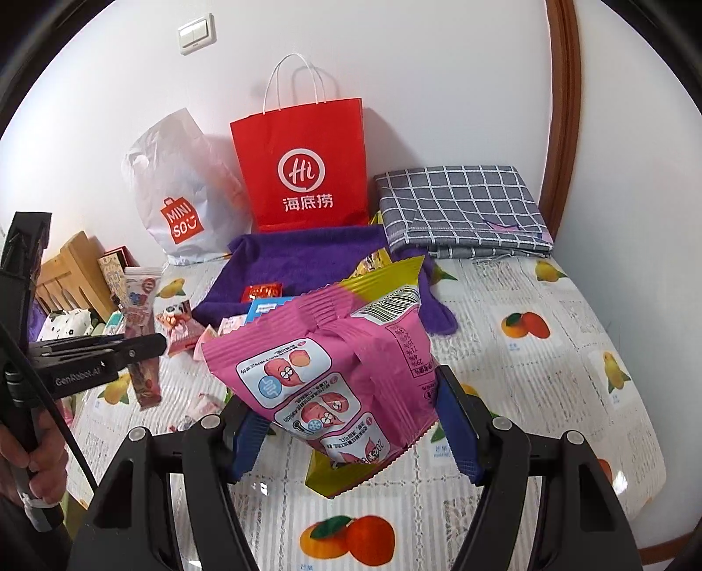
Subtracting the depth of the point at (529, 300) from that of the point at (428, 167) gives 16.4cm.
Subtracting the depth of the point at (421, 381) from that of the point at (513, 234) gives 33.4cm.
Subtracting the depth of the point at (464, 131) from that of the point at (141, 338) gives -32.0cm.
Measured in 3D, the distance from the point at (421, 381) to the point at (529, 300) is 36.7cm.
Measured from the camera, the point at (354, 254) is 47.9cm away.
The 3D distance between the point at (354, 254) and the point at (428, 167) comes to 26.9cm.
